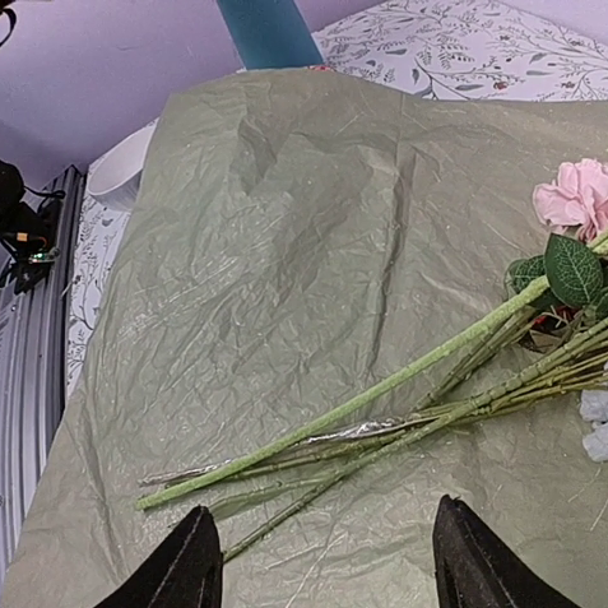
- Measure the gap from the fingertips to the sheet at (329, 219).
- 26.1 cm.
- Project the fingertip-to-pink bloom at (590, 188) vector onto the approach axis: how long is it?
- 15.8 cm.
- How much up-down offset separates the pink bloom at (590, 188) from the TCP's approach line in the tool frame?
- Up: 5.8 cm.
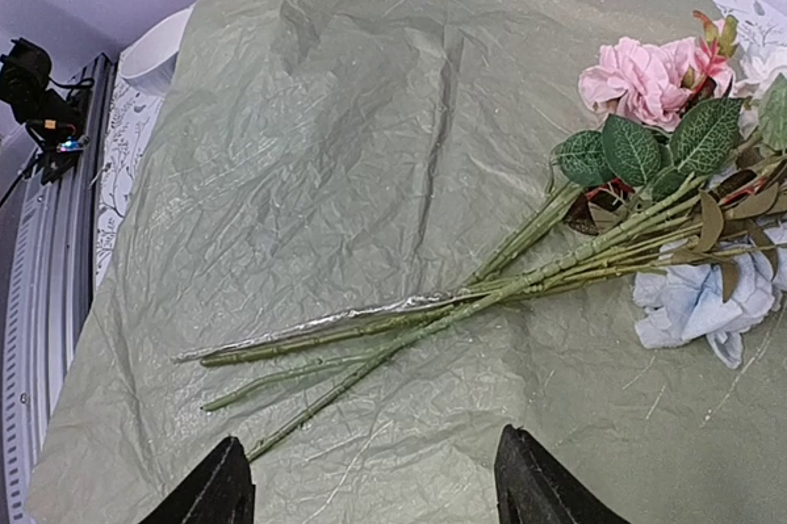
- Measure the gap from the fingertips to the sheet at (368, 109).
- 26.5 cm.
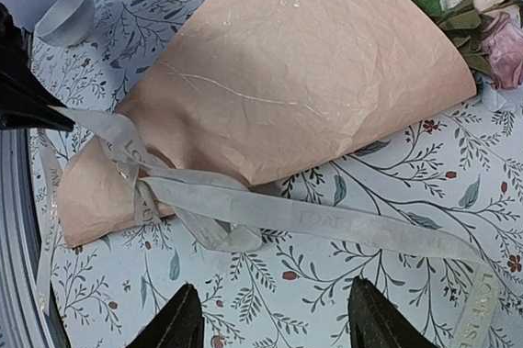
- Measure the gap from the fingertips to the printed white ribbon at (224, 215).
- 13.8 cm.
